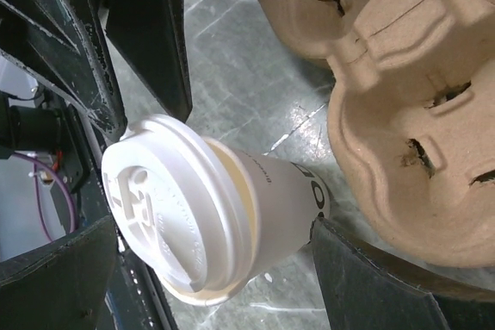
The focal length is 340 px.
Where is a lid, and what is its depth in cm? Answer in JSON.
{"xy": [174, 201], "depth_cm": 13.3}
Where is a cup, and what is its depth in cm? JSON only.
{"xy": [211, 212], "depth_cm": 12.9}
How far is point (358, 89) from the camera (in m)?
0.166
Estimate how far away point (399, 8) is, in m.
0.148
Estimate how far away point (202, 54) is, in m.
0.321
